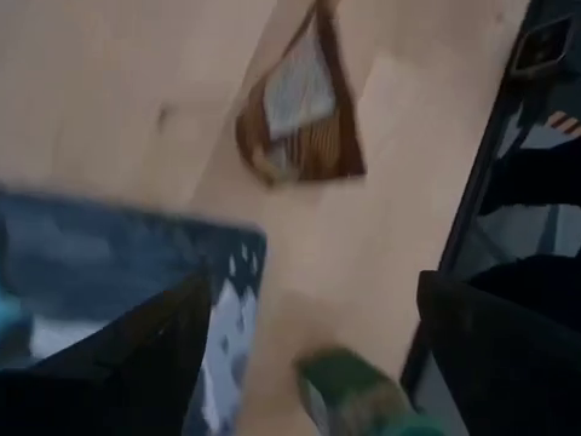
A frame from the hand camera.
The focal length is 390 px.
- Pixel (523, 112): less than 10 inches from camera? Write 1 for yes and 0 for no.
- 0
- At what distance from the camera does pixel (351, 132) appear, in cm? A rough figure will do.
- 18 centimetres
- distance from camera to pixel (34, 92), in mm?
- 240 millimetres
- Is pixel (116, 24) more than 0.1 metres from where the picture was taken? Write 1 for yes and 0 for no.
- 1
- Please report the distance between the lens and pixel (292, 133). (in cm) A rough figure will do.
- 22 centimetres
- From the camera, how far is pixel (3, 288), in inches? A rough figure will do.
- 9 inches
